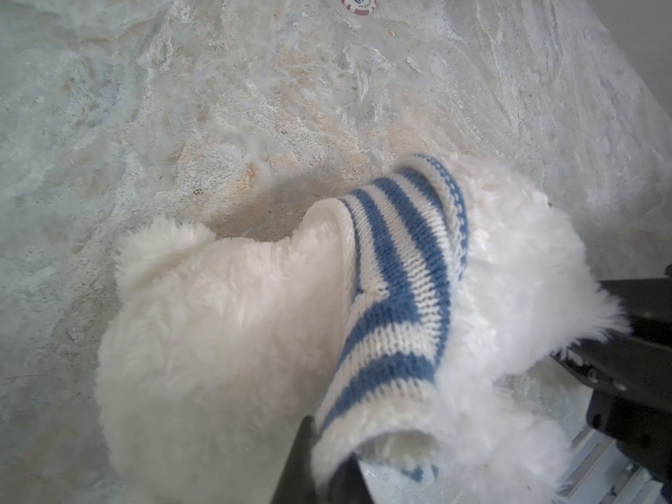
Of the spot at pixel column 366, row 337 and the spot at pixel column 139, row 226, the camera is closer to the spot at pixel column 366, row 337.
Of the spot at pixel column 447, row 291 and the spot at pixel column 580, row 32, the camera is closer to the spot at pixel column 447, row 291.
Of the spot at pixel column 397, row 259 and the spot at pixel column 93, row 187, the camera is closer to the spot at pixel column 397, row 259.
